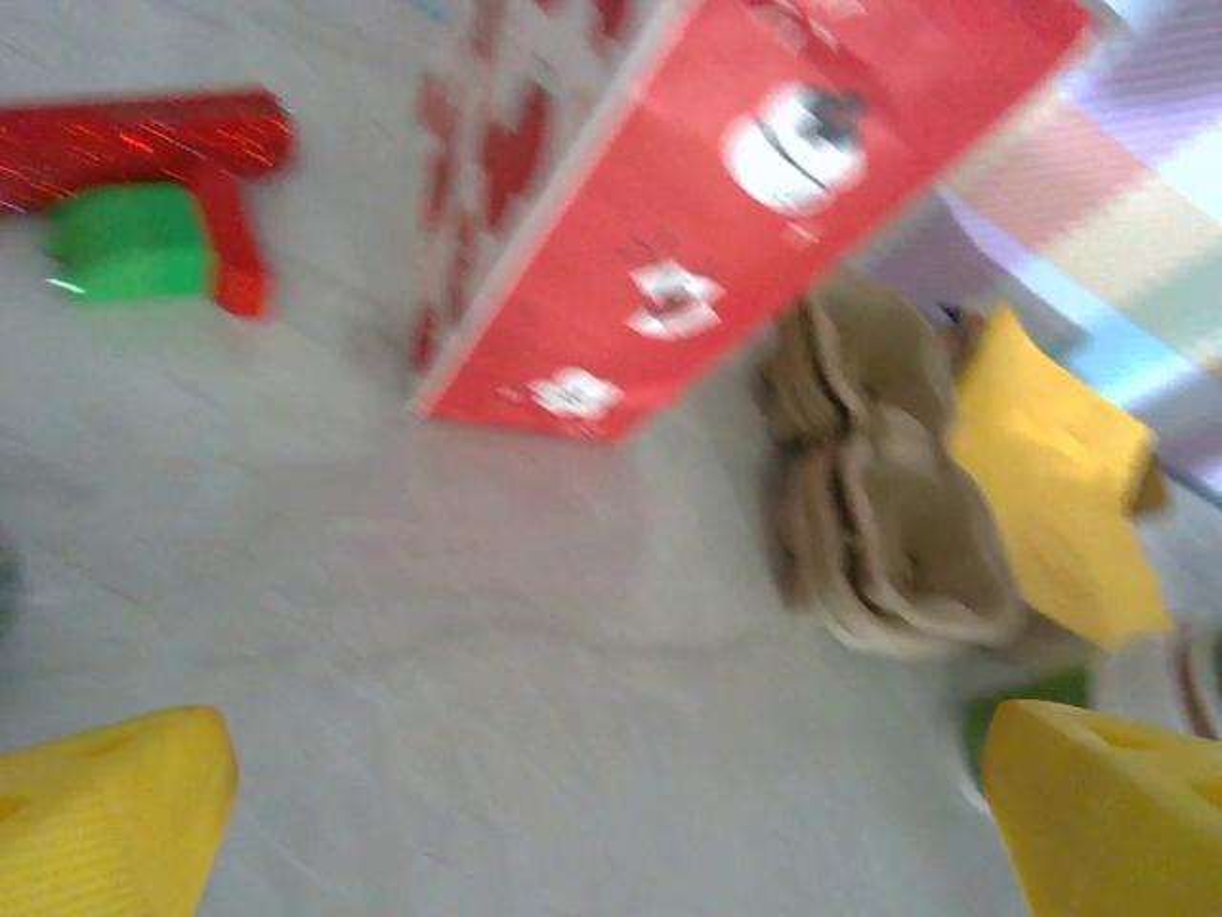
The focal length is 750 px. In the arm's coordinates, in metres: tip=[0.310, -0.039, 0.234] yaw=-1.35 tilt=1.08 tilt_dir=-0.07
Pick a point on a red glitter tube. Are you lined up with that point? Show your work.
Red glitter tube: at (62, 148)
Going straight down, the gripper lands at: (301, 855)
Error right in the image ~ -0.141 m
Error up in the image ~ 0.233 m
Image right, in the arm's axes = (cos(yaw), sin(yaw)) = (cos(-1.35), sin(-1.35)) = (0.219, -0.976)
Image up, in the arm's axes = (-sin(yaw), cos(yaw)) = (0.976, 0.219)
Move = error right * image right + error up * image up = -0.141 * (0.219, -0.976) + 0.233 * (0.976, 0.219) = (0.197, 0.189) m
Target = tip + move = (0.310, -0.039) + (0.197, 0.189) = (0.507, 0.150) m
Distance to move = sqrt(0.197**2 + 0.189**2) = 0.273 m
Lined up (within 0.02 m)? 0.273 >= 0.02, so no
